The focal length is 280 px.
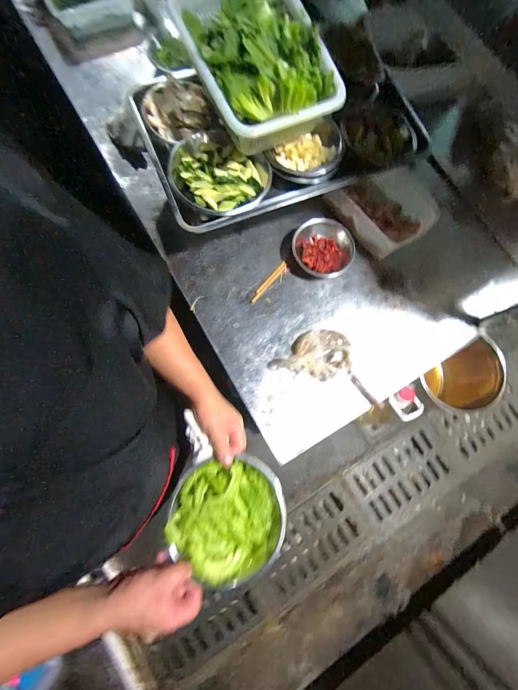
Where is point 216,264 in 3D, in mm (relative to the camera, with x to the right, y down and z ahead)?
(-102, -194, 685)

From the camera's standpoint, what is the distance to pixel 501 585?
3.969 ft

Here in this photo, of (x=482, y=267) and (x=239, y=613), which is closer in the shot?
(x=482, y=267)

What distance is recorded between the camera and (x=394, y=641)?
1.136 meters

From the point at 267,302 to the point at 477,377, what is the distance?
100.1cm

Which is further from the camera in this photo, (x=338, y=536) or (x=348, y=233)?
(x=338, y=536)

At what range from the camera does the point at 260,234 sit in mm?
699

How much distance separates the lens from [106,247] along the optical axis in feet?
2.296

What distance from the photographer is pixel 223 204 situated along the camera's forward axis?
566 millimetres

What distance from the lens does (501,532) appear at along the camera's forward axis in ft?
4.259

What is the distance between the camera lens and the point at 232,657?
117.9 centimetres

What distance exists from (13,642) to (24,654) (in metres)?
0.019

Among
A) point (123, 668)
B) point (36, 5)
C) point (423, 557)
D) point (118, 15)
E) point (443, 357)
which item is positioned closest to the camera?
point (443, 357)

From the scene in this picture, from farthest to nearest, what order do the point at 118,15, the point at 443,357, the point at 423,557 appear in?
the point at 423,557 > the point at 118,15 > the point at 443,357

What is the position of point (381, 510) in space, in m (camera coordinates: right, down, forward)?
(0.577, 0.780, 1.337)

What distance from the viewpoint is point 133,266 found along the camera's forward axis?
70.2 centimetres

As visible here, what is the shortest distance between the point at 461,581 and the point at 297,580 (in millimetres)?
747

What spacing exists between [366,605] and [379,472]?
54.7cm

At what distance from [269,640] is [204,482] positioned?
4.149ft

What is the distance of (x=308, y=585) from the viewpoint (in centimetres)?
126.8

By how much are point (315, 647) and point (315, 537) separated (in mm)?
396

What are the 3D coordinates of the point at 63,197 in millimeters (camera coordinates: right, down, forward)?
(-513, -387, 745)

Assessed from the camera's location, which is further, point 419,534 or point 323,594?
point 419,534
